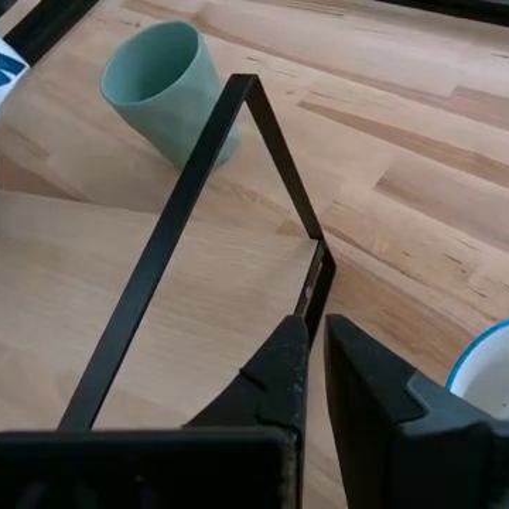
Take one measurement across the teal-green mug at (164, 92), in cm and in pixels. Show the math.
Actual size ≈ 8.2 cm
Opposite edges: (132, 127), (206, 48)
Size in the image = √((206 − 132)² + (127 − 48)²) = 108 px
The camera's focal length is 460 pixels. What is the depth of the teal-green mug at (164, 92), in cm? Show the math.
Distance = focal length × actual size ÷ size in the image = 460 × 8.2 ÷ 108 = 34.9 cm
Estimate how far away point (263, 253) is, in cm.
30.0
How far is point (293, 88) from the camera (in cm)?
42.7
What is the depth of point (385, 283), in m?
0.312
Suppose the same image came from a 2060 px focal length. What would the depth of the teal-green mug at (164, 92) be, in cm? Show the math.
Distance = focal length × actual size ÷ size in the image = 2060 × 8.2 ÷ 108 = 156.4 cm
